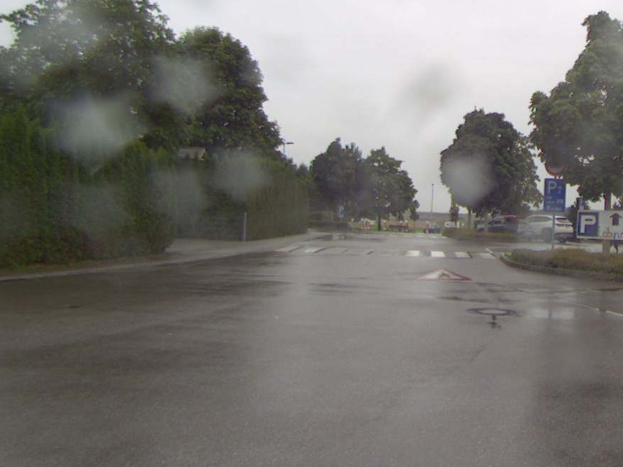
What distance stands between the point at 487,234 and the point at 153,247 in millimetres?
21070

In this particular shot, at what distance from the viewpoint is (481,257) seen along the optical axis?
62.0 feet

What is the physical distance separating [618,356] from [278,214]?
19.0 metres

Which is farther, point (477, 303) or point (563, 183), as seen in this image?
point (563, 183)

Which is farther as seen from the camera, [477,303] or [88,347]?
[88,347]

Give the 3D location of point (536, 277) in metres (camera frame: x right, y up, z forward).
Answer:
(4.91, -0.93, 14.74)

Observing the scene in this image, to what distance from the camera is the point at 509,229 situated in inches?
1480

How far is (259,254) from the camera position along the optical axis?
28.6 metres

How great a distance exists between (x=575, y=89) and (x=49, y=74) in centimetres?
1657

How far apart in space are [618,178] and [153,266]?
12.4 meters

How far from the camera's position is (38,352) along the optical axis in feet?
53.0

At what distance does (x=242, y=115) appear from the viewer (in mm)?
41986

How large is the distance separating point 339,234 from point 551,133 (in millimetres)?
39074

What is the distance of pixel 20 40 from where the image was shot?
1005 inches

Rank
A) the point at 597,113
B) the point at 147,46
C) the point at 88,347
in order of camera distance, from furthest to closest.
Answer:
the point at 147,46 > the point at 88,347 > the point at 597,113

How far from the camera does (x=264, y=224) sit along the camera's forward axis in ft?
96.9

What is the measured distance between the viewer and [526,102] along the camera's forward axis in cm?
1788

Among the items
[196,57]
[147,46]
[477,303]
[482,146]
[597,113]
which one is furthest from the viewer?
[196,57]

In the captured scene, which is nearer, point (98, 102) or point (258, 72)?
point (98, 102)

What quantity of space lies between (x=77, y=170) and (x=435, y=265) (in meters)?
8.41

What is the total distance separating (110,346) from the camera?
1790cm

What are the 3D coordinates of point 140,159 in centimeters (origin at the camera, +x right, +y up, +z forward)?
(-423, 182, 1893)

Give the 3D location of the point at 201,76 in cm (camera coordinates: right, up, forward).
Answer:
(-584, 831, 3997)
